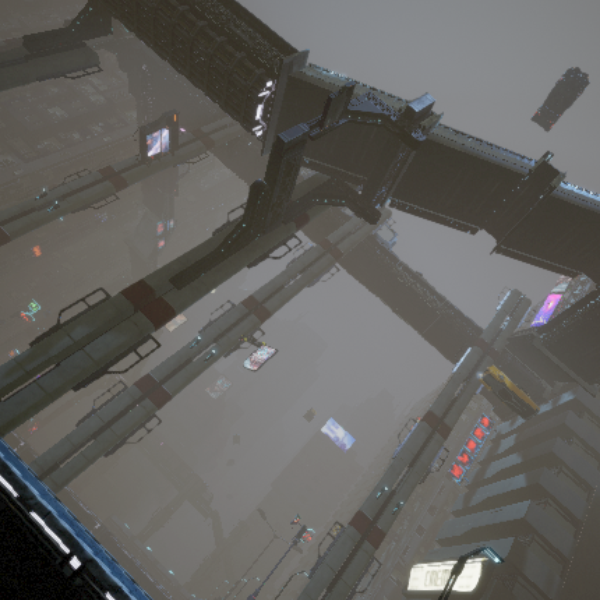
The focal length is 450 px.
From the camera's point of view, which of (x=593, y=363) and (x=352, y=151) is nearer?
(x=352, y=151)

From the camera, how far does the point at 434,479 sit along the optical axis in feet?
191

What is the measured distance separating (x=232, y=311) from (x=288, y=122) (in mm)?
14135

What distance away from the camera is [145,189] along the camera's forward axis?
64053 millimetres

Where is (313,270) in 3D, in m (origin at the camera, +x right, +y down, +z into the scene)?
(1.26, -2.41, 36.24)

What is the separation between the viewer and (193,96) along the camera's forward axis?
46540 millimetres

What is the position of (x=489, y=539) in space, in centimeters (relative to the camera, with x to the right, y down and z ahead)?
(1463, 1840, 3268)

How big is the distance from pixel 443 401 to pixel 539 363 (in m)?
9.27

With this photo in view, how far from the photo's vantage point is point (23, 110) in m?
61.8

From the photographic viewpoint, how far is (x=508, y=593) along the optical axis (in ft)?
84.0

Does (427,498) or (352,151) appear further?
(427,498)

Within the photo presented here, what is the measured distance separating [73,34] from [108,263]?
60849mm

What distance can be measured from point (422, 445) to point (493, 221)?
15940mm

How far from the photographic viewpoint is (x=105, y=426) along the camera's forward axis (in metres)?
26.6

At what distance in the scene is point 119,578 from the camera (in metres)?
6.67

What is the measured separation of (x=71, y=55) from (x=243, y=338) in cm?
1926

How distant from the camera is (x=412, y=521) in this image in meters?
54.6

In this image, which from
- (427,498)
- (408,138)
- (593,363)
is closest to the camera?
(408,138)

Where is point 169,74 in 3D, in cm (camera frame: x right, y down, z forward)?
(-1289, -2280, 4725)

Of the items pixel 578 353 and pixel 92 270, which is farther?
pixel 92 270

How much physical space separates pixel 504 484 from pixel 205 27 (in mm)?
36932

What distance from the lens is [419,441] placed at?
100 ft

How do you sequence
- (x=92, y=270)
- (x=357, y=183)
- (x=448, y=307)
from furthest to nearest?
1. (x=92, y=270)
2. (x=448, y=307)
3. (x=357, y=183)
